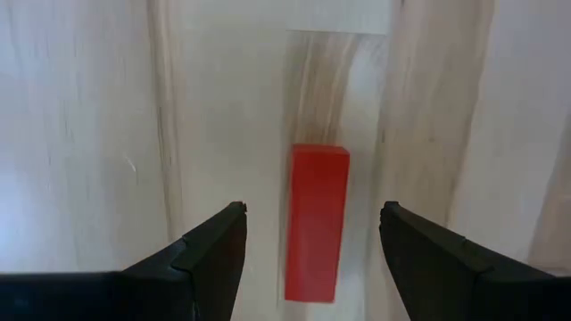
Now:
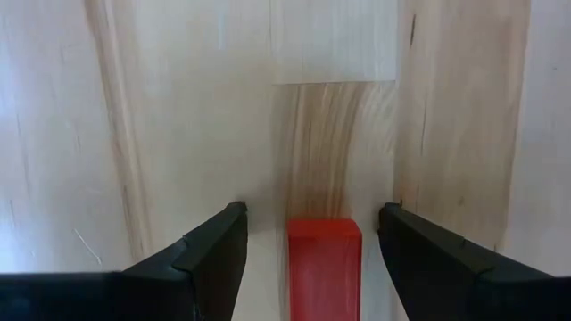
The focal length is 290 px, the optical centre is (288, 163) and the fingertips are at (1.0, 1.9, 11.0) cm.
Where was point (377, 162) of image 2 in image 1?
[367, 101]
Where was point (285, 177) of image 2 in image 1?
[293, 110]
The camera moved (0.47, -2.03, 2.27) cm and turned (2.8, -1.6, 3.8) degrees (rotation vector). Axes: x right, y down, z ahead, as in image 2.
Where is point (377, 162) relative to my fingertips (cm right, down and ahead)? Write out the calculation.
Match in image 1: (367, 101)
Lens distortion: small
Corrected for the turn = (367, 101) rotated by (-2.8, 1.6, -3.8) degrees = (371, 110)
Parallax in y = 110 - 162 = -52 px
Pixels from centre = 110 - 163 = -53 px
Depth = (focal length * move down - pixels from centre * move ahead) / parallax = (290 * (-2.03) - (-53) * 2.27) / (-52) = (-588.7 - (-120.31)) / (-52) = -468.39 / (-52) = 9.0 cm
Right of the camera = (x - centre x) * depth / focal length = (377 - 288) * 9.0 / 290 = 2.8 cm
Down from the camera = (y - centre y) * depth / focal length = (162 - 163) * 9.0 / 290 = 0.0 cm
From the fingertips = (right, down, depth) - fingertips = (2.8, 0.0, 9.0) - (1.0, 1.9, 11.0) = (1.8, -1.9, -2.0) cm
Between the fingers? no
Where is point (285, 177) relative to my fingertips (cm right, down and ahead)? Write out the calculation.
Match in image 1: (293, 110)
Lens distortion: small
Corrected for the turn = (293, 110) rotated by (-2.8, 1.6, -3.8) degrees = (298, 124)
Parallax in y = 124 - 177 = -53 px
Pixels from centre = 124 - 163 = -39 px
Depth = (focal length * move down - pixels from centre * move ahead) / parallax = (290 * (-2.03) - (-39) * 2.27) / (-53) = (-588.7 - (-88.53)) / (-53) = -500.17 / (-53) = 9.4 cm
Right of the camera = (x - centre x) * depth / focal length = (285 - 288) * 9.4 / 290 = -0.1 cm
Down from the camera = (y - centre y) * depth / focal length = (177 - 163) * 9.4 / 290 = 0.5 cm
From the fingertips = (right, down, depth) - fingertips = (-0.1, 0.5, 9.4) - (1.0, 1.9, 11.0) = (-1.1, -1.4, -1.6) cm
Between the fingers? no
